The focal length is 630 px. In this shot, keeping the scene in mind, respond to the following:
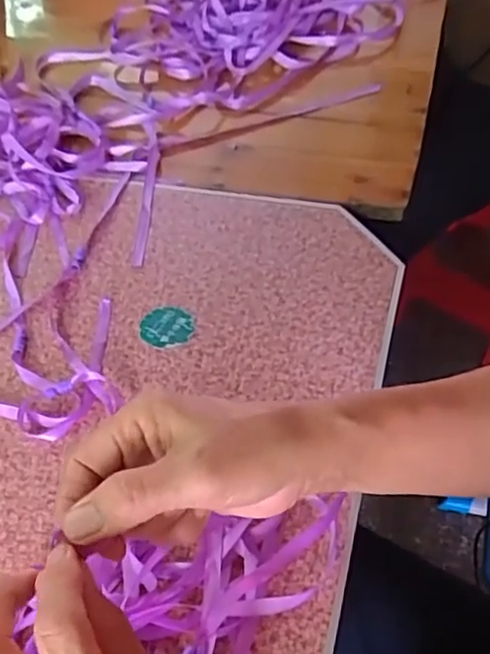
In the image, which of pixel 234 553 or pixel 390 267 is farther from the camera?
pixel 390 267

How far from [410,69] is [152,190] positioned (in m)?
0.320

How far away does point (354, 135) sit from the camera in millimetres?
681

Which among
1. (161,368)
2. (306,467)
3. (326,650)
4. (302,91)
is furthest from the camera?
(302,91)

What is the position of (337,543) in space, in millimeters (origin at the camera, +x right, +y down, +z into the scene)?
(60, 142, 399)

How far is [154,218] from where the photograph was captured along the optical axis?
0.620 meters

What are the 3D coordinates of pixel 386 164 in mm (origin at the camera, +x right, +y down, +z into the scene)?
(132, -146, 642)

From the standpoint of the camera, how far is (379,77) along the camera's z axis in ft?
2.444

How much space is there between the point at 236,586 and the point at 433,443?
0.145 meters

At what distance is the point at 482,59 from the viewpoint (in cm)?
94.5

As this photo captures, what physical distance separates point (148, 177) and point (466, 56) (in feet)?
1.709

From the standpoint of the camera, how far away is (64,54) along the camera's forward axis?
2.672ft

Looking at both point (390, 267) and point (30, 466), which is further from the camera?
point (390, 267)

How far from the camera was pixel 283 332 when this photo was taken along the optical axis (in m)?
0.521

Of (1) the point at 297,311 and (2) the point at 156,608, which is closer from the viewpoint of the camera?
(2) the point at 156,608

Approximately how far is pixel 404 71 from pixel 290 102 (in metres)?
0.132

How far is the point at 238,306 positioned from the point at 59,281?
0.530 ft

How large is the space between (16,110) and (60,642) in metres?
0.648

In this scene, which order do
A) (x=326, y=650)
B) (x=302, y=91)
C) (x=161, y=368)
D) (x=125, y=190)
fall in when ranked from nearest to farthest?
1. (x=326, y=650)
2. (x=161, y=368)
3. (x=125, y=190)
4. (x=302, y=91)

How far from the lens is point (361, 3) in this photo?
0.823 metres

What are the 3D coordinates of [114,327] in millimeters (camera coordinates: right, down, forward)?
(-110, 4, 535)

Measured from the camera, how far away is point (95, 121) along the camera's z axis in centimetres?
70.8

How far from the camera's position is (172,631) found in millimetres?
355
